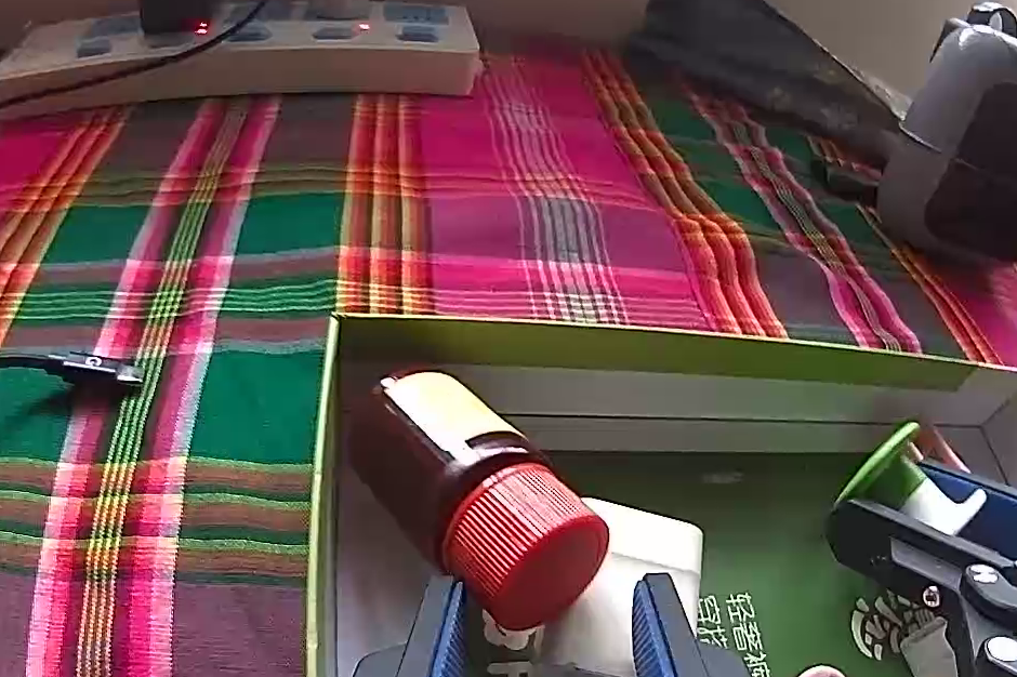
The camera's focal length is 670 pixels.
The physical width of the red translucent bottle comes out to three centimetres.
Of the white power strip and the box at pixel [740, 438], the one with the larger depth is the white power strip.
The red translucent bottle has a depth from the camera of twelve centimetres.
